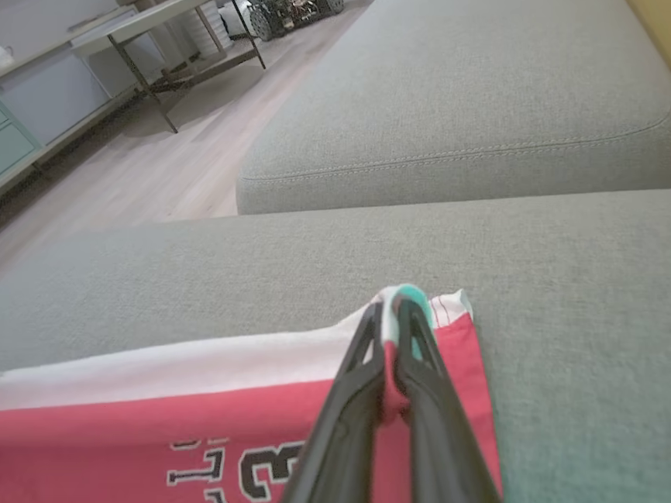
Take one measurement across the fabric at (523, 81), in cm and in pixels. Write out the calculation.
Actual size ≈ 49.2 cm
Edges: (291, 96), (670, 73)
Size in pixels = sqrt((670 - 291)^2 + (96 - 73)^2) = 380 px
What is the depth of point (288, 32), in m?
2.75
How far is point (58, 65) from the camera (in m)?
1.84
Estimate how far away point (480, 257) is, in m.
0.23
